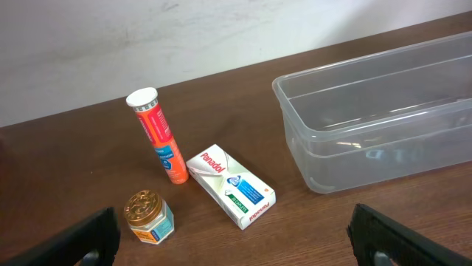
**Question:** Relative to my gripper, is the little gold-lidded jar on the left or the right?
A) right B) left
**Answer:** B

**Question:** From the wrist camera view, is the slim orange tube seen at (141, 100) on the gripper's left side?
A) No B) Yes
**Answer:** B

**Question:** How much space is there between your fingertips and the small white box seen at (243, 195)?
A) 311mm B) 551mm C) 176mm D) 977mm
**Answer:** C

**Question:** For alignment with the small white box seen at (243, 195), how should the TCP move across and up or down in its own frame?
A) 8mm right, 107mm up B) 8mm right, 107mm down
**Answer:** B

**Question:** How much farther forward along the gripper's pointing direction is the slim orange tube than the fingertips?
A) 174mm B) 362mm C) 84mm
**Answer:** A

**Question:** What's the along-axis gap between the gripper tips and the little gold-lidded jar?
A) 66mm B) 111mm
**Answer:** B

